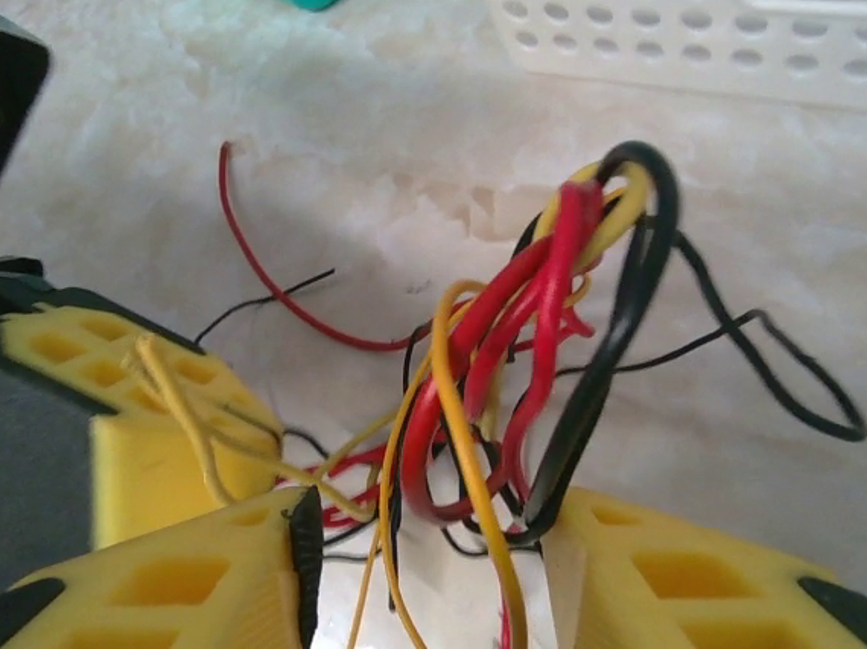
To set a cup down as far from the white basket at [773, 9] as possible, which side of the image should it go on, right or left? left
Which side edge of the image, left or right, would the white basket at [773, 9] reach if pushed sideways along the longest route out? left
